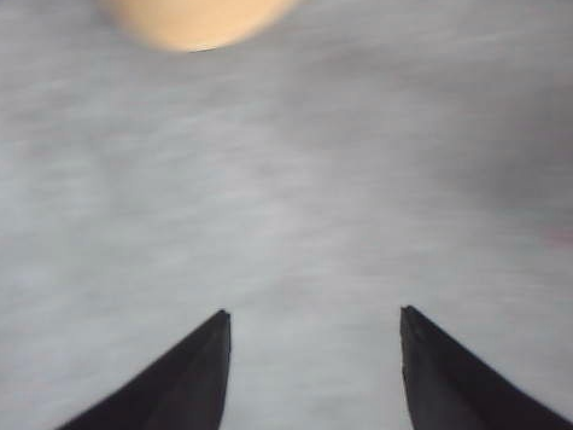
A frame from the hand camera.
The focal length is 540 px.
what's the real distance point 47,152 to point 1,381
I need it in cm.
Best guess: 14.1 cm.
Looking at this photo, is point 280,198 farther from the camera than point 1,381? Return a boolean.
false
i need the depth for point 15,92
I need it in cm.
Its depth is about 36.1 cm.
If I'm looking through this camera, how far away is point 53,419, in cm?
It's 32.6 cm away.
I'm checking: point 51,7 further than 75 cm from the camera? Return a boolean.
false
